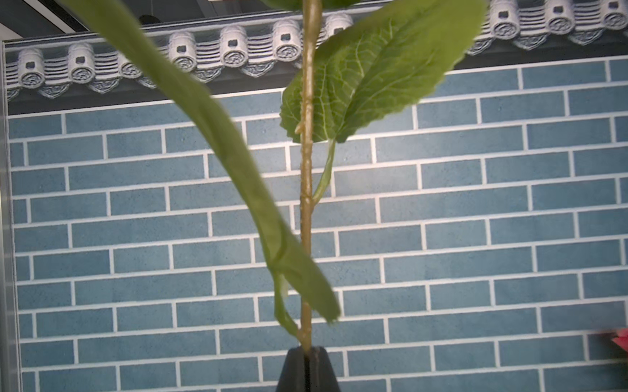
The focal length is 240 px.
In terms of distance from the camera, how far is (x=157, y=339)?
0.339 meters

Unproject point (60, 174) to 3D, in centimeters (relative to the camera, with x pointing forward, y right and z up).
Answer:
(35.6, -38.4, 3.1)

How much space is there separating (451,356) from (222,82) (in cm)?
50.1

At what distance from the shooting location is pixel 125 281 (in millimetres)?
345

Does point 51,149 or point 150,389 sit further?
point 51,149

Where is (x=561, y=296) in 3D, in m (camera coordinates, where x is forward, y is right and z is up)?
(0.351, 0.355, -0.136)

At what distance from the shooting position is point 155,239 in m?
0.350

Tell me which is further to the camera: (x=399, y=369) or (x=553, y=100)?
(x=553, y=100)

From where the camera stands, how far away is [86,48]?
0.361 metres

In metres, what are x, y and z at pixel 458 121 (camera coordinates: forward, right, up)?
(0.366, 0.208, 0.099)

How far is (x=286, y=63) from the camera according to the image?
36.3 cm

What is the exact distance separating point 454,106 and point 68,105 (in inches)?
22.57

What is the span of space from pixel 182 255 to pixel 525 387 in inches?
20.87

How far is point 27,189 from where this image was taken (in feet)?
1.157

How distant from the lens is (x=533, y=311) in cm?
34.9

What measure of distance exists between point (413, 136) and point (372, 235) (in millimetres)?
148

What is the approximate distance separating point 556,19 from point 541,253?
314 millimetres

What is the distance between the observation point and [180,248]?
1.146 feet

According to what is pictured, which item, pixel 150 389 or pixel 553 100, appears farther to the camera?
pixel 553 100

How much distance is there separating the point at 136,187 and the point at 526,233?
576 mm

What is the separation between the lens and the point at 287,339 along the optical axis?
340 millimetres
